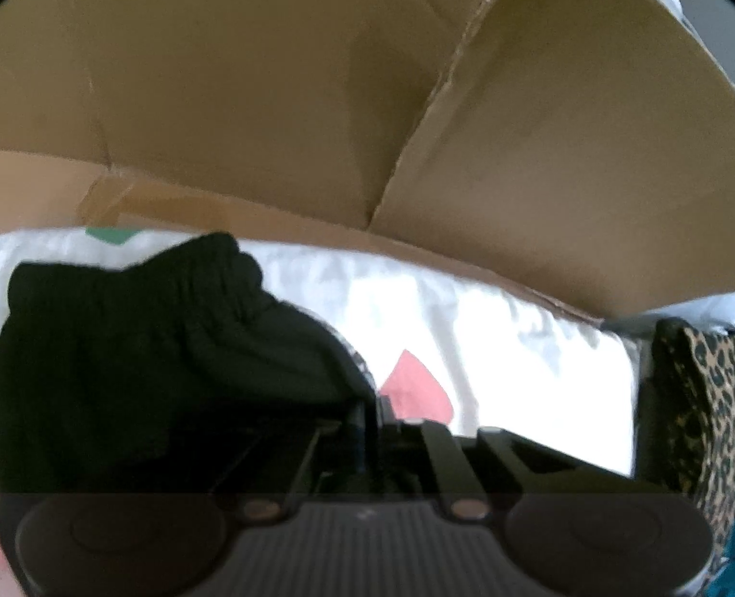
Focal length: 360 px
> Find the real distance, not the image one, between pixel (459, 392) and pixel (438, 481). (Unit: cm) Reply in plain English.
~13.0 cm
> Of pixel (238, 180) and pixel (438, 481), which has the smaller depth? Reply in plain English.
Looks like pixel (438, 481).
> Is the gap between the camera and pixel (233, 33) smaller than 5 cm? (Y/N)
N
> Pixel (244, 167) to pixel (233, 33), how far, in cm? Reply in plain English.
Somewhere around 9.4 cm.
